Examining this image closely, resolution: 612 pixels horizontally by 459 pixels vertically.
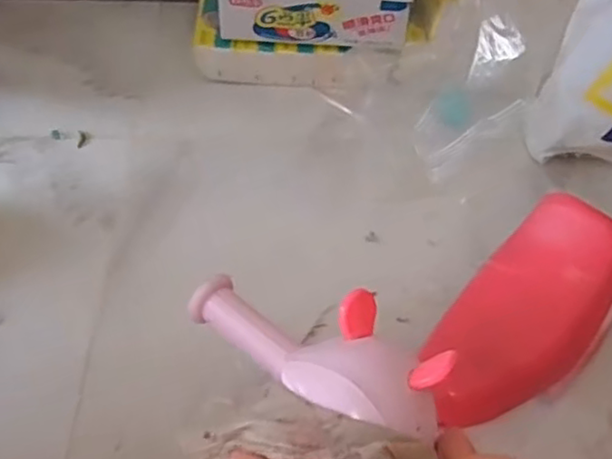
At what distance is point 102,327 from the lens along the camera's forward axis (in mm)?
870

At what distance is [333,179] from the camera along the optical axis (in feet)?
3.402

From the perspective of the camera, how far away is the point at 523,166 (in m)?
1.052

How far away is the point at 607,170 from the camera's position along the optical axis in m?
1.027

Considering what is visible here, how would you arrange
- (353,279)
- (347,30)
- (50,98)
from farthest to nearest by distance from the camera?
(50,98) > (347,30) > (353,279)

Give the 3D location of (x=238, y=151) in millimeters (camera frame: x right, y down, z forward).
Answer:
(-104, -124, 1038)

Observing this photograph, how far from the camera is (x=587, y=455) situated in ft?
2.607

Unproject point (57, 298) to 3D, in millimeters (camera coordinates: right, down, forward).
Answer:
(-323, 88, 891)

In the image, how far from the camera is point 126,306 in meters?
0.885

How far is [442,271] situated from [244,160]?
0.352m

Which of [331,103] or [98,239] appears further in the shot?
[331,103]

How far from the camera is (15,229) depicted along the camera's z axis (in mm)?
961

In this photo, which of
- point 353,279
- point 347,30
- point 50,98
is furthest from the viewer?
point 50,98

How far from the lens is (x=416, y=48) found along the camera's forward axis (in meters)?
1.074

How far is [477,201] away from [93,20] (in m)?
0.765

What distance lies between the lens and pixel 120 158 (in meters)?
1.024

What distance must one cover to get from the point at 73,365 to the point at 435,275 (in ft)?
1.590

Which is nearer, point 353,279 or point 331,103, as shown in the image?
point 353,279

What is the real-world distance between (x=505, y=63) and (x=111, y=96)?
0.642m

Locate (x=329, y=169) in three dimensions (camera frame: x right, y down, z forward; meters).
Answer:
(0.039, -0.098, 1.044)

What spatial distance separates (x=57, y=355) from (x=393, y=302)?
431 mm

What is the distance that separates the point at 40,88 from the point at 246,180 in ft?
1.364

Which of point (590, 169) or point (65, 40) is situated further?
point (65, 40)
